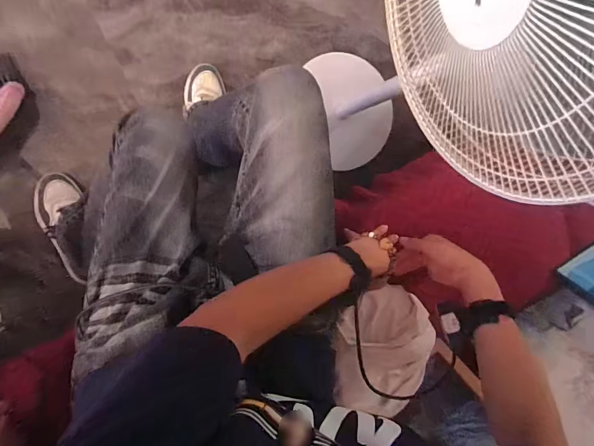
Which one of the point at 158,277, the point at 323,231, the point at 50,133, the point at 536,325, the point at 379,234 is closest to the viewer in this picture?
the point at 158,277

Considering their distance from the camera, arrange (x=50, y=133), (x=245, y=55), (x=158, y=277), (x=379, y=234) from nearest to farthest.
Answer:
(x=158, y=277), (x=379, y=234), (x=50, y=133), (x=245, y=55)

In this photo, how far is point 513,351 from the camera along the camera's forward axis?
0.517 metres

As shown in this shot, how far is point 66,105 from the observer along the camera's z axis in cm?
89.5

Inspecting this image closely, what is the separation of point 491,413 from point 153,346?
17.90 inches

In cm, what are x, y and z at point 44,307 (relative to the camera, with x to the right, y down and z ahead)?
(-64.8, 21.7, 95.8)

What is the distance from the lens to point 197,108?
88.8 cm

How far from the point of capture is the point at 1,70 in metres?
0.848

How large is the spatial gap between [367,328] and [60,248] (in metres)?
0.721

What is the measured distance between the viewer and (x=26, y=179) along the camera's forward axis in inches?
35.07

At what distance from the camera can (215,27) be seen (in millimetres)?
961

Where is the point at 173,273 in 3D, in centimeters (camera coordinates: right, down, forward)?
(-16.4, 6.7, 49.4)

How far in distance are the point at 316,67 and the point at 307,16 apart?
131 millimetres

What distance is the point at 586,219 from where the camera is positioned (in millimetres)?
760

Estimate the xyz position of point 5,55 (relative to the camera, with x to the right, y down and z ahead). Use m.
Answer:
(-0.668, -0.383, 0.855)

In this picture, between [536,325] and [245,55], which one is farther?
[245,55]

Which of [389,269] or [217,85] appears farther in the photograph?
[217,85]

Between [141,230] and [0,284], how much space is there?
629mm

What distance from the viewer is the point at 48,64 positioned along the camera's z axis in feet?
2.874

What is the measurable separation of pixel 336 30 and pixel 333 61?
8.9 cm

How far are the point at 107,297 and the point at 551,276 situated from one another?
0.826 metres

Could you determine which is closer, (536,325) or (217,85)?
(536,325)

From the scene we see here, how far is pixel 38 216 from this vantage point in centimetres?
88.3
